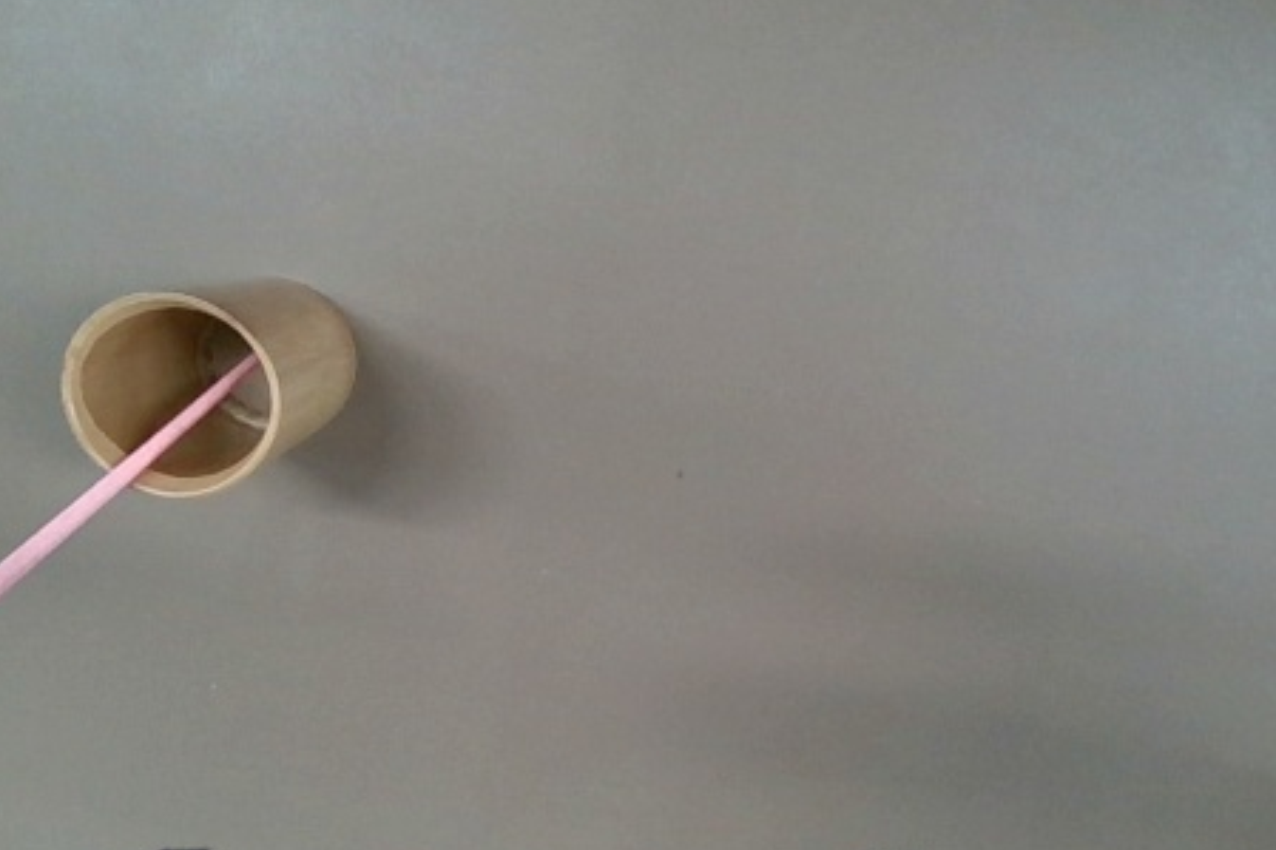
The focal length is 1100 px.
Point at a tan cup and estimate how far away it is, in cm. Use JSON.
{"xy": [146, 351], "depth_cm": 48.6}
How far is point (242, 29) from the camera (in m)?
0.513
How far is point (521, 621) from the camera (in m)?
0.579
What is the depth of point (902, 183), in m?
0.527
